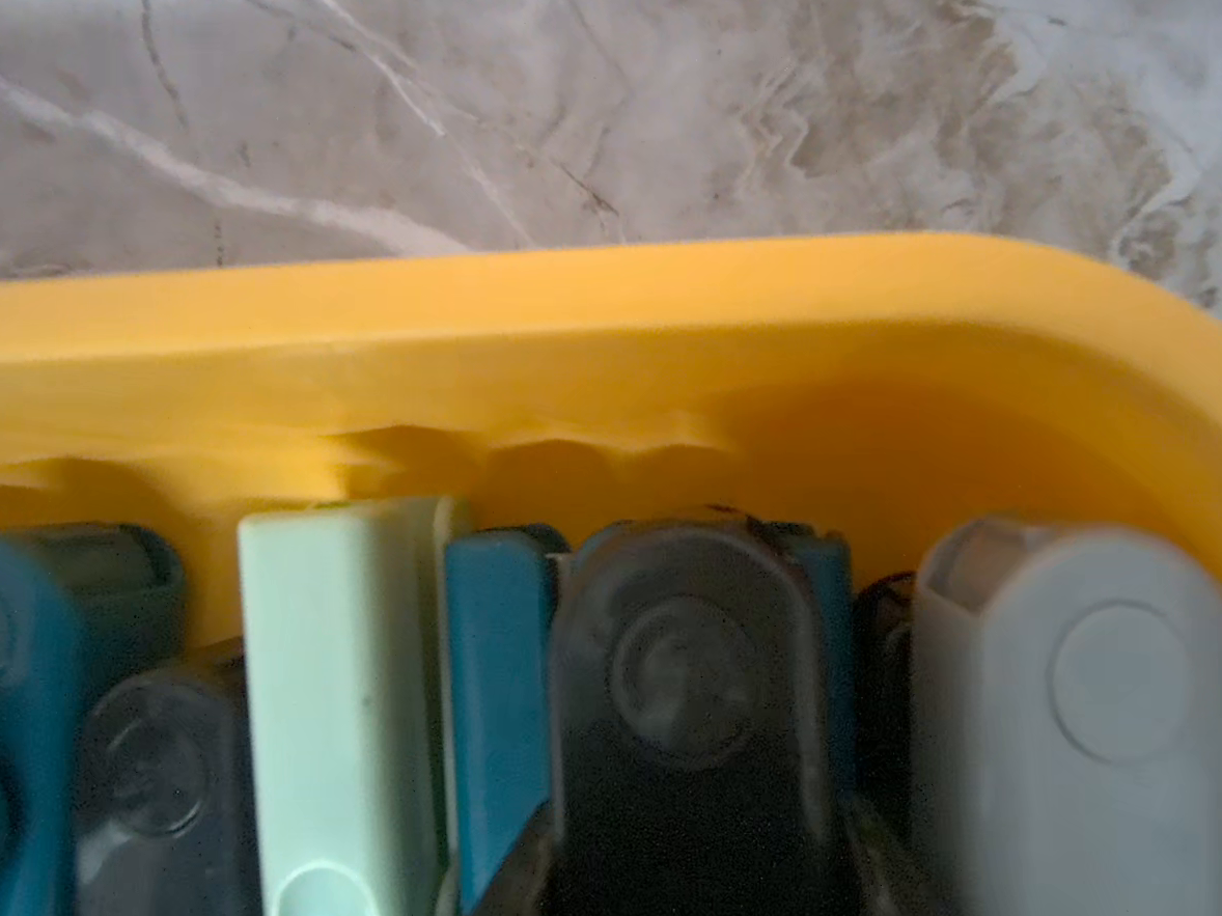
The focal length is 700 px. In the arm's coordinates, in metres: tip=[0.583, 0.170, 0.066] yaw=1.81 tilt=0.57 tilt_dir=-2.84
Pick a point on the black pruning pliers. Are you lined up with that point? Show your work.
Black pruning pliers: at (683, 685)
Where the gripper would land: (710, 837)
Offset right in the picture ≈ -0.002 m
Offset up in the picture ≈ 0.025 m
Picture right, in the arm's axes = (cos(yaw), sin(yaw)) = (cos(1.81), sin(1.81)) = (-0.237, 0.972)
Picture up, in the arm's axes = (-sin(yaw), cos(yaw)) = (-0.972, -0.237)
Move = offset right × picture right + offset up × picture up = -0.002 × (-0.237, 0.972) + 0.025 × (-0.972, -0.237) = (-0.024, -0.008) m
New position = tip + move = (0.583, 0.170) + (-0.024, -0.008) = (0.559, 0.162) m
Distance to move = √((-0.024)² + (-0.008)²) = 0.025 m
Lined up (within 0.02 m)? 0.025 ≥ 0.02, so no
